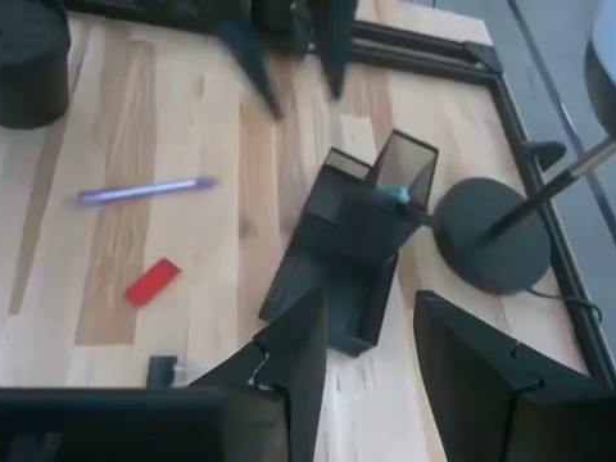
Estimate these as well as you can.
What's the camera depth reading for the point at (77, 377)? 0.344 metres
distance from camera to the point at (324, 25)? 0.212 metres
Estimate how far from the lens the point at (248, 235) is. 0.438 metres
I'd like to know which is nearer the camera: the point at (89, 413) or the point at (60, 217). The point at (89, 413)
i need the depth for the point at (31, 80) 0.382 metres
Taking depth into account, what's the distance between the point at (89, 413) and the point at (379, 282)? 0.412 metres
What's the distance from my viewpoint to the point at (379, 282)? 0.435 metres
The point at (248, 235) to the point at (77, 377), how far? 0.192 metres
